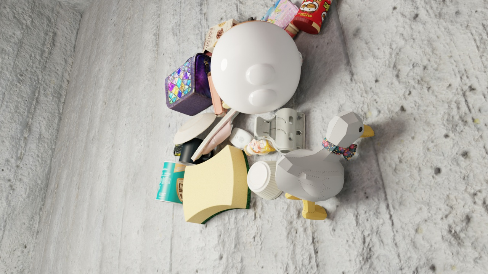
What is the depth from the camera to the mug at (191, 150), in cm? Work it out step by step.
Edge pixels: (179, 155), (213, 155)
Real span parallel to the image plane: about 12.2 cm
Span in the image = 213 - 179 = 34 px
Focal length: about 350 px
Distance = focal length * real span / span in the image = 350 * 12.2 / 34 = 125.6 cm
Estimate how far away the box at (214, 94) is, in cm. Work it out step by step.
Edge pixels: (207, 75), (224, 115)
Real span parallel to the image plane: about 16.0 cm
Span in the image = sqrt((224 - 207)^2 + (115 - 75)^2) = 43 px
Distance = focal length * real span / span in the image = 350 * 16.0 / 43 = 130.2 cm
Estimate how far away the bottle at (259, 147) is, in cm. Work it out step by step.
Edge pixels: (243, 150), (274, 148)
Real span parallel to the image plane: about 9.2 cm
Span in the image = sqrt((274 - 243)^2 + (150 - 148)^2) = 31 px
Distance = focal length * real span / span in the image = 350 * 9.2 / 31 = 103.9 cm
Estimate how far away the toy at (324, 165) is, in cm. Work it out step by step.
Edge pixels: (359, 117), (302, 215)
Real span parallel to the image plane: about 26.5 cm
Span in the image = sqrt((359 - 302)^2 + (215 - 117)^2) = 113 px
Distance = focal length * real span / span in the image = 350 * 26.5 / 113 = 82.1 cm
